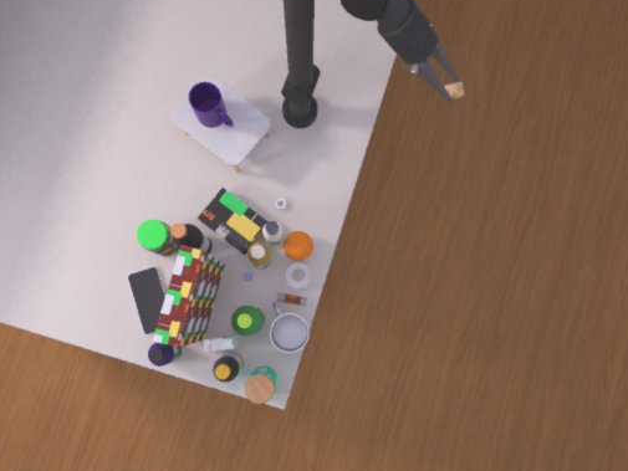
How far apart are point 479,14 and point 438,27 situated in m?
0.194

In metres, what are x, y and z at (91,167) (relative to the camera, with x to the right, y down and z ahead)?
(-0.549, -0.168, 1.254)

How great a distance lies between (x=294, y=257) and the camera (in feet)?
3.900

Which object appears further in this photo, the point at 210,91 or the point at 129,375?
the point at 129,375

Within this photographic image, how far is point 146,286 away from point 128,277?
0.153ft

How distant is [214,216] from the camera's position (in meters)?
1.203

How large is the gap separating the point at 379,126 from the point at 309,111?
88.4 centimetres

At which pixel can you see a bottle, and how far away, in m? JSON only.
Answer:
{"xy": [190, 236], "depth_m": 1.057}

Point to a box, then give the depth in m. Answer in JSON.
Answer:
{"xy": [189, 298], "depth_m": 0.951}

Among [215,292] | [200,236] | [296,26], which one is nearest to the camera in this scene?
[296,26]

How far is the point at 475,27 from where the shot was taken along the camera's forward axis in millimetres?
2164

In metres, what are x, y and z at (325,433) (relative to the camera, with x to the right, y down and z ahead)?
(0.043, 0.760, 1.882)

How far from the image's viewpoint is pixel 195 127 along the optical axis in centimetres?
117.8

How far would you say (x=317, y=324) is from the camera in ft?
6.380

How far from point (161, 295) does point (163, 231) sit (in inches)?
7.33

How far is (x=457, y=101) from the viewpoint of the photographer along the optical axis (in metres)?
2.110

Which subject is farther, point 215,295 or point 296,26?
point 215,295

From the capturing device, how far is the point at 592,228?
2049 millimetres

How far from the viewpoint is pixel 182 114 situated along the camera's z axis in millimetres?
1181

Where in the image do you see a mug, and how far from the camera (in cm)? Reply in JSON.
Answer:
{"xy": [208, 101], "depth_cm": 118.4}
